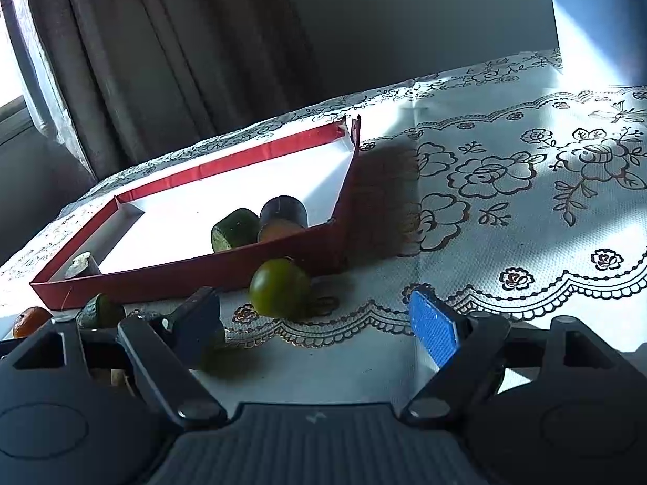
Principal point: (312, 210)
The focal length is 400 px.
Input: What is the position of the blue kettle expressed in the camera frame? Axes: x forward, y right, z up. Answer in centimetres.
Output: (30.6, 33.0, 19.4)
